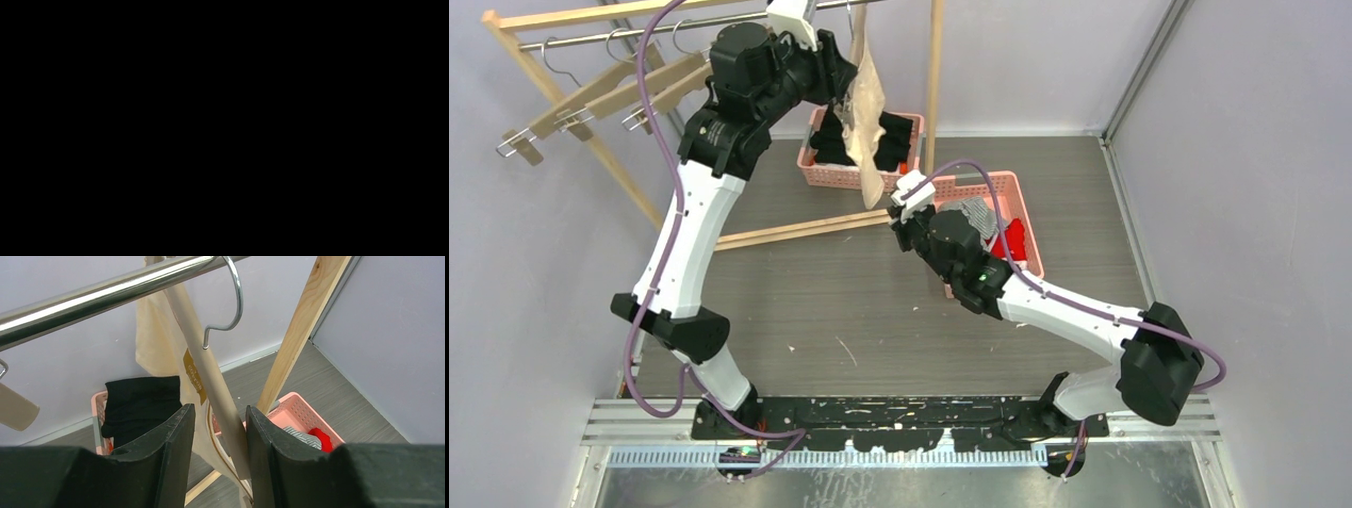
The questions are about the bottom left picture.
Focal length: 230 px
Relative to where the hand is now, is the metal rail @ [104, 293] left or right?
Left.

